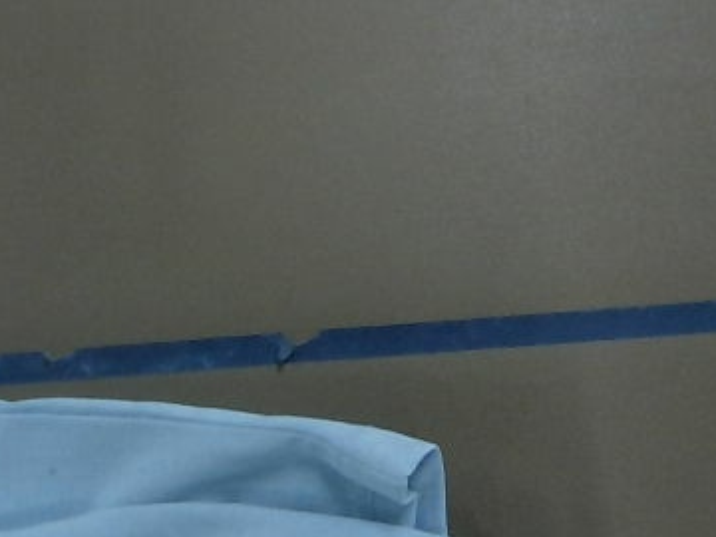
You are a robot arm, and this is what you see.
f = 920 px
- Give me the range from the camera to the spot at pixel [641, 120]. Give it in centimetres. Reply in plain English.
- The camera sees the spot at pixel [641, 120] at a depth of 30.9 centimetres.
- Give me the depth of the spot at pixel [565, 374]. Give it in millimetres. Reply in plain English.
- The depth of the spot at pixel [565, 374] is 292 millimetres.
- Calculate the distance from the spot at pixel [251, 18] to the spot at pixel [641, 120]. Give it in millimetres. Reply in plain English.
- The distance of the spot at pixel [251, 18] from the spot at pixel [641, 120] is about 139 millimetres.
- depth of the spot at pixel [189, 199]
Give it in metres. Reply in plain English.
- Seen from the camera, the spot at pixel [189, 199] lies at a depth of 0.309 metres.
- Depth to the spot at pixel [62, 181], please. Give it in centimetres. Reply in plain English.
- The camera sees the spot at pixel [62, 181] at a depth of 31.2 centimetres.
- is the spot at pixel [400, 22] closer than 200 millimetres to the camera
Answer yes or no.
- no
